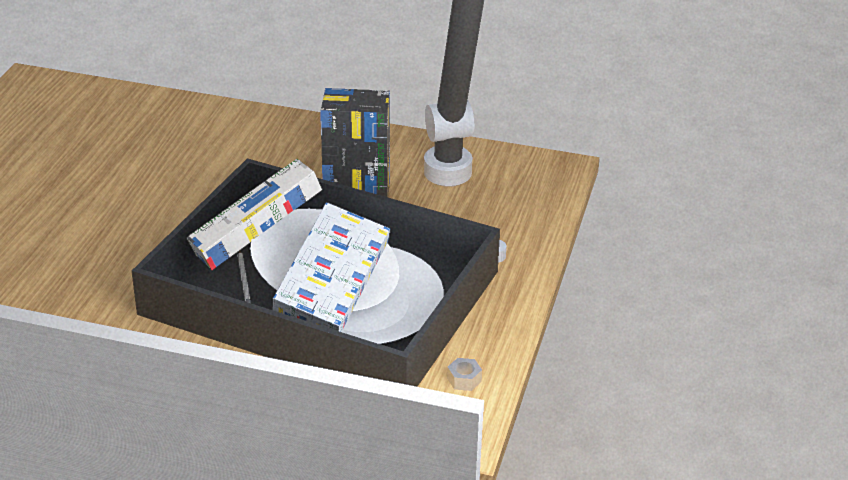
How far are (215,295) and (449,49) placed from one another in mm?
488

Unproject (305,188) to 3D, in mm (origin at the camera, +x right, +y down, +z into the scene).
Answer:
(-161, -70, 2032)

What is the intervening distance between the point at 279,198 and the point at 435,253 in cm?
24.5

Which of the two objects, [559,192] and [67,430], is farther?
[559,192]

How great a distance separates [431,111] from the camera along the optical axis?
2203 mm

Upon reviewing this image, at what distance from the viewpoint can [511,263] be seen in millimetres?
2108

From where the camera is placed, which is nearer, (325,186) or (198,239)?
(198,239)

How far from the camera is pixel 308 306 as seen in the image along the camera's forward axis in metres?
1.90

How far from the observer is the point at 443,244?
2095mm

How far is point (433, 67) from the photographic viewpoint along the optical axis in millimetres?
3886

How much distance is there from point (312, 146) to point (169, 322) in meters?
0.47

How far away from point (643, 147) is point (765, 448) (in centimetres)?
103.2

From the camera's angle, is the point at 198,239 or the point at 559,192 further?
the point at 559,192

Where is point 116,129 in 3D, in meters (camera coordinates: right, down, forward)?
(-0.490, -0.176, 2.376)

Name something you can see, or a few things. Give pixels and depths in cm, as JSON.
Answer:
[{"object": "nut", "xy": [462, 369], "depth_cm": 191.2}, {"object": "box", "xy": [331, 268], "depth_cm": 193.4}]

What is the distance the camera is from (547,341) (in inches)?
118.21

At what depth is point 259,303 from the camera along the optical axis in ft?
6.63

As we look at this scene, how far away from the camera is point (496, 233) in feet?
6.69
